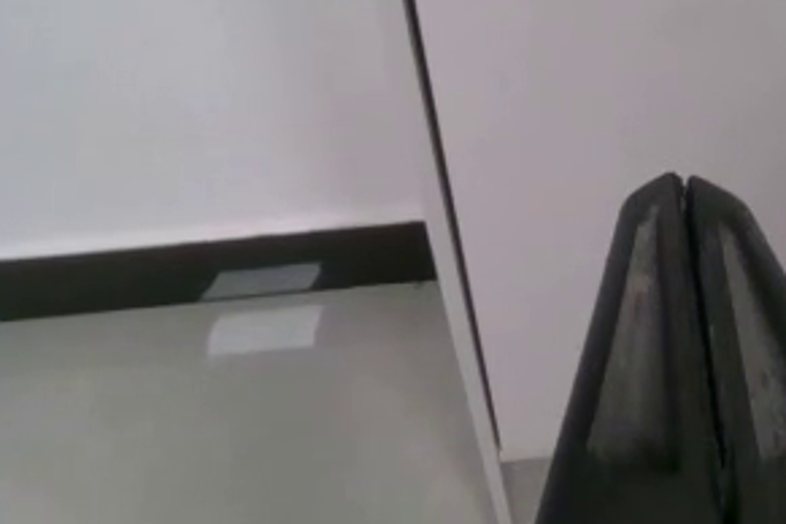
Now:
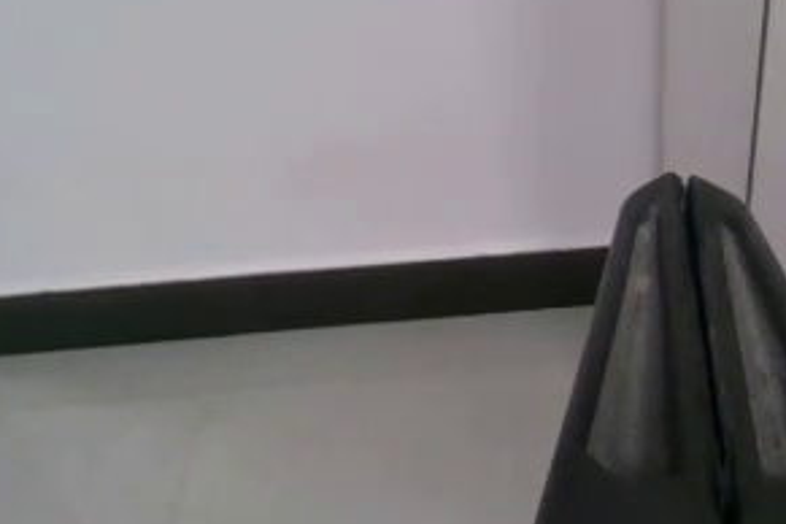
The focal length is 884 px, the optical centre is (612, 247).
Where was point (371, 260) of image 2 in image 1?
[139, 240]
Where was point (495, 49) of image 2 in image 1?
[230, 3]
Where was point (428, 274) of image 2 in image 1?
[213, 253]
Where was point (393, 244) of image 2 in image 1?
[160, 223]
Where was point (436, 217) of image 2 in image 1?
[205, 194]
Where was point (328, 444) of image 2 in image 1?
[88, 457]
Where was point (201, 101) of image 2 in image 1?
out of view
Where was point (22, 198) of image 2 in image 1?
out of view
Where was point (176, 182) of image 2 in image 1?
out of view
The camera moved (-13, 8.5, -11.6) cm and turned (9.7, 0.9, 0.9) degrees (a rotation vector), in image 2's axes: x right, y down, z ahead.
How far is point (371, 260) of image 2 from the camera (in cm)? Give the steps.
Match in image 1: (139, 240)
Lens distortion: small
Corrected for the turn = (139, 240) rotated by (-9.7, -0.9, -0.9) degrees = (115, 399)
Parallax in x = 115 - 371 = -256 px
Pixels from centre = 115 - 612 = -497 px
Depth = (focal length * move right - pixels from centre * move ahead) / parallax = (884 * (-13) - (-497) * (-11.6)) / (-256) = (-11492 - 5765.2) / (-256) = -17257.2 / (-256) = 67.4 cm
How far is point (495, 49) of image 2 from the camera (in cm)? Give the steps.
Match in image 1: (230, 3)
Lens distortion: small
Corrected for the turn = (230, 3) rotated by (-9.7, -0.9, -0.9) degrees = (223, 163)
Parallax in x = 223 - 495 = -272 px
Pixels from centre = 223 - 612 = -389 px
Depth = (focal length * move right - pixels from centre * move ahead) / parallax = (884 * (-13) - (-389) * (-11.6)) / (-272) = (-11492 - 4512.4) / (-272) = -16004.4 / (-272) = 58.8 cm
